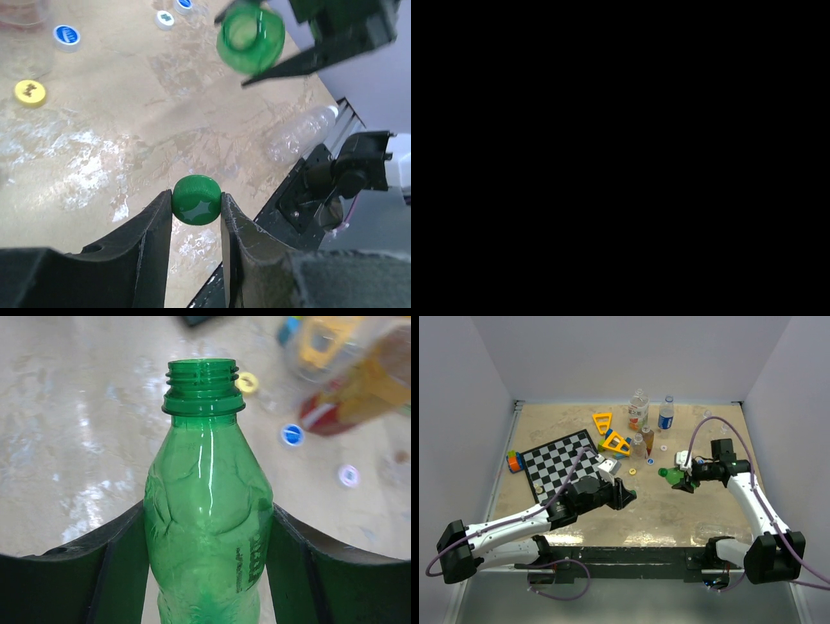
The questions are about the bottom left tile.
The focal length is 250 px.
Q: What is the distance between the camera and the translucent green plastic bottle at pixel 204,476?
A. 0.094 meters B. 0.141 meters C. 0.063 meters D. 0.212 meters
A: A
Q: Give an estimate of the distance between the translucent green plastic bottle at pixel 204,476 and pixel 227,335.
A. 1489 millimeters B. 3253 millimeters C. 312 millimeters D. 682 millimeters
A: C
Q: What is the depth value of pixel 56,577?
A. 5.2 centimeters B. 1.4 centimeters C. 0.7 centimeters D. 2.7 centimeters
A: A
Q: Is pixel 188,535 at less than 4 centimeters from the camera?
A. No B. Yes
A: A
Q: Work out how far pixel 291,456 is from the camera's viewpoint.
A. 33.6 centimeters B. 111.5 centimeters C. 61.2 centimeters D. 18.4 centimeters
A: A
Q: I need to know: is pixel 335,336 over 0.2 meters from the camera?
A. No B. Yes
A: B
